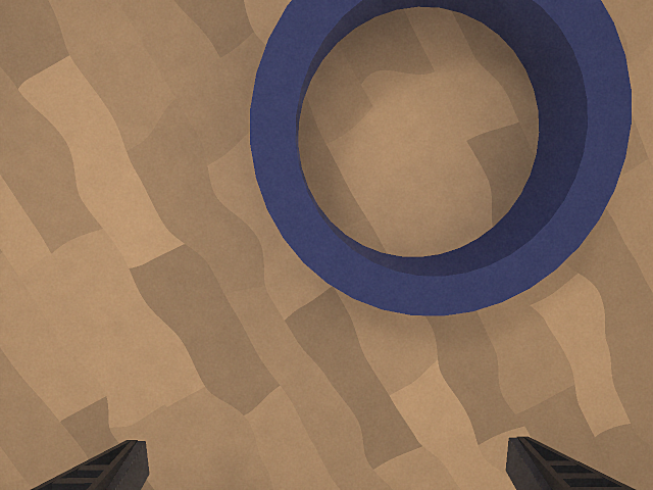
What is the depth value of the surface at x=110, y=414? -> 147 mm.
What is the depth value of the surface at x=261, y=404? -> 149 mm.
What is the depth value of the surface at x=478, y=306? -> 119 mm.
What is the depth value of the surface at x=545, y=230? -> 115 mm.
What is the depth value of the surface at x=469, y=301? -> 118 mm.
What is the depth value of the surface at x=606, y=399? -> 153 mm.
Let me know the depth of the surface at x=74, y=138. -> 129 mm.
